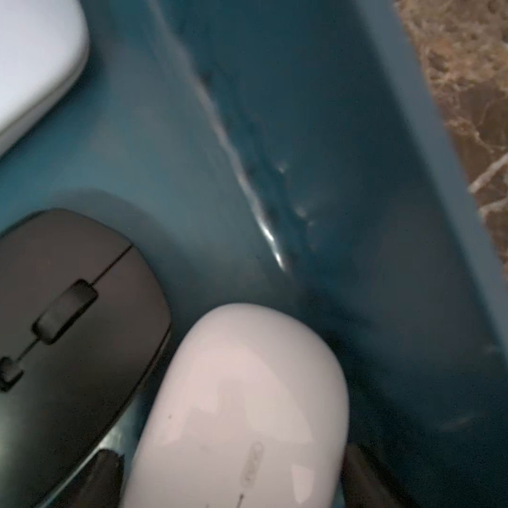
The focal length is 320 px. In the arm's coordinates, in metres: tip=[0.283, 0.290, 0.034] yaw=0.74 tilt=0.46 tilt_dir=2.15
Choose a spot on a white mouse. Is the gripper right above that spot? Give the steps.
White mouse: at (232, 482)
Going straight down, the gripper lands at: (229, 467)
Gap right in the image ≈ -0.001 m
Gap up in the image ≈ 0.009 m (as if seen from straight overhead; perspective puts the point's pixel below the landing spot)
Image right, in the arm's axes = (cos(yaw), sin(yaw)) = (cos(0.74), sin(0.74)) = (0.738, 0.674)
Image up, in the arm's axes = (-sin(yaw), cos(yaw)) = (-0.674, 0.738)
Move = gap right × image right + gap up × image up = -0.001 × (0.738, 0.674) + 0.009 × (-0.674, 0.738) = (-0.007, 0.006) m
Target = tip + move = (0.283, 0.290) + (-0.007, 0.006) = (0.276, 0.296) m
Distance to move = √((-0.007)² + 0.006²) = 0.009 m
Lined up (within 0.02 m)? 0.009 < 0.02, so yes
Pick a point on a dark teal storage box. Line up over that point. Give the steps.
Dark teal storage box: at (200, 119)
Going straight down, the gripper lands at: (229, 467)
Gap right in the image ≈ -0.009 m
Gap up in the image ≈ 0.104 m
Image right, in the arm's axes = (cos(yaw), sin(yaw)) = (cos(0.74), sin(0.74)) = (0.738, 0.674)
Image up, in the arm's axes = (-sin(yaw), cos(yaw)) = (-0.674, 0.738)
Move = gap right × image right + gap up × image up = -0.009 × (0.738, 0.674) + 0.104 × (-0.674, 0.738) = (-0.077, 0.071) m
Target = tip + move = (0.283, 0.290) + (-0.077, 0.071) = (0.206, 0.361) m
Distance to move = √((-0.077)² + 0.071²) = 0.105 m
Lined up already (within 0.02 m)? 0.105 ≥ 0.02, so no
